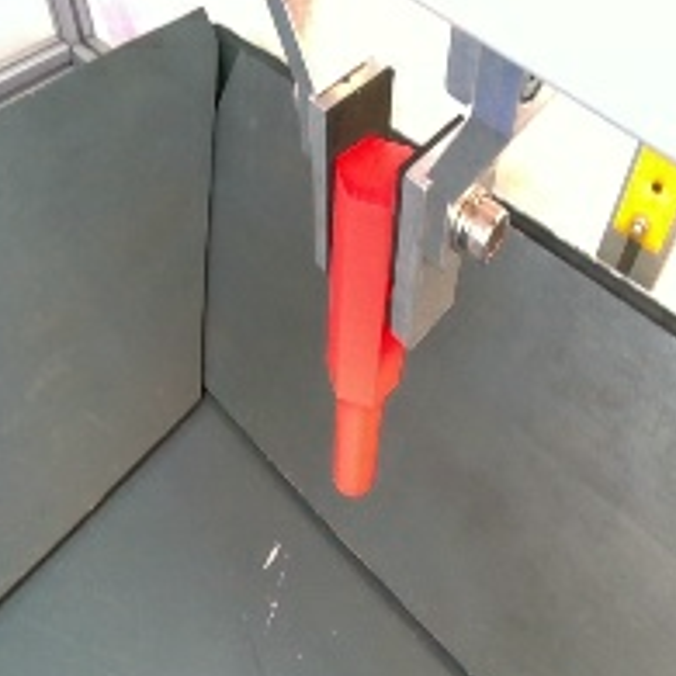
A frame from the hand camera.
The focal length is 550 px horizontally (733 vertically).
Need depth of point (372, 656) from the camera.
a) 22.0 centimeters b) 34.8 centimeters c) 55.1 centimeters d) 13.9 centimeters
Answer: b)
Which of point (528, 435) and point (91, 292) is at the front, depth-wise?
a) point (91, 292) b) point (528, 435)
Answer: b)
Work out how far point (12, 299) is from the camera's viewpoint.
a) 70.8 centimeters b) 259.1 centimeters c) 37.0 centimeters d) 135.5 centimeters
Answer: c)
